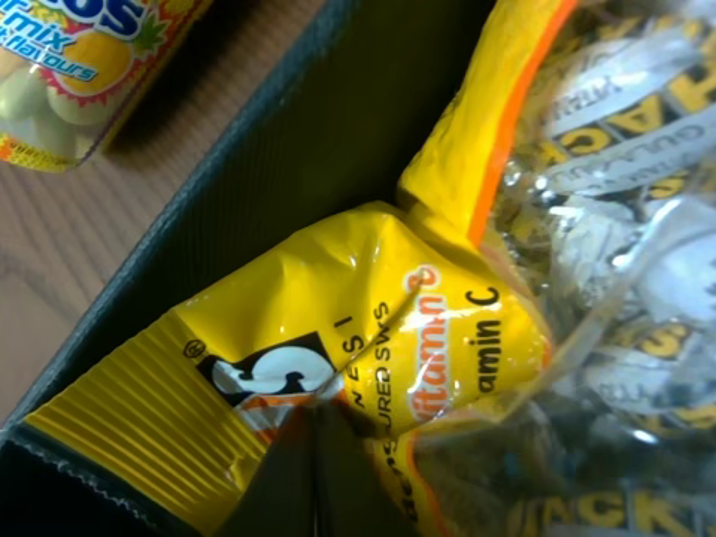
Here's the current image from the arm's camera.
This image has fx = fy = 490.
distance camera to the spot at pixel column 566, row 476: 3.2 inches
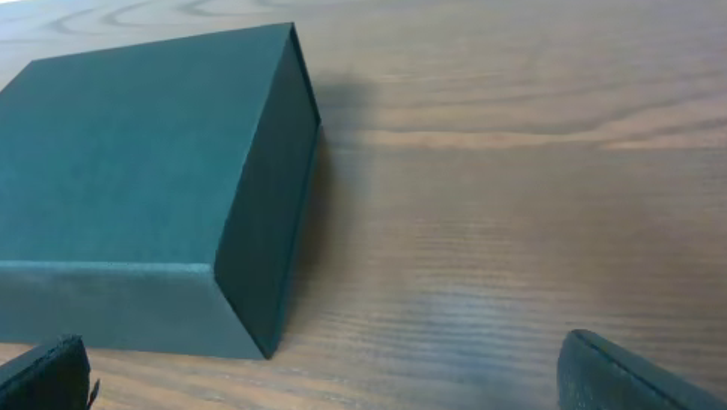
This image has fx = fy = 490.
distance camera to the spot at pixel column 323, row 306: 10.0 inches
